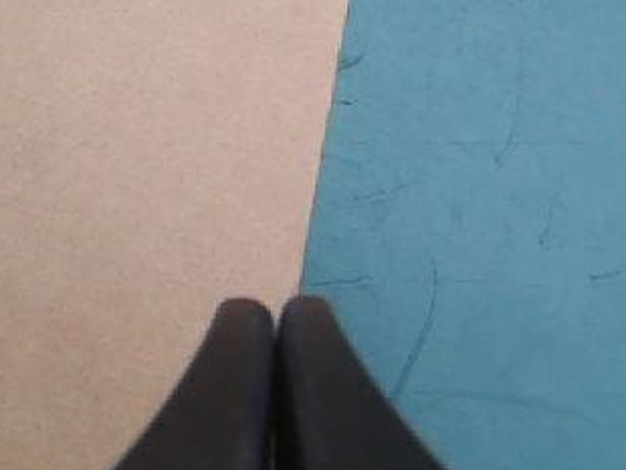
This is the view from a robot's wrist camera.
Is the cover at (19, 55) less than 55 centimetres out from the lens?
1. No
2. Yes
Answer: 2
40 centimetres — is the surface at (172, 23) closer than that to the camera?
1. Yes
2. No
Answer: 1
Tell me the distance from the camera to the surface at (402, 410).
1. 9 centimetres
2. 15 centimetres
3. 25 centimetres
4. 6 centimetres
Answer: 3
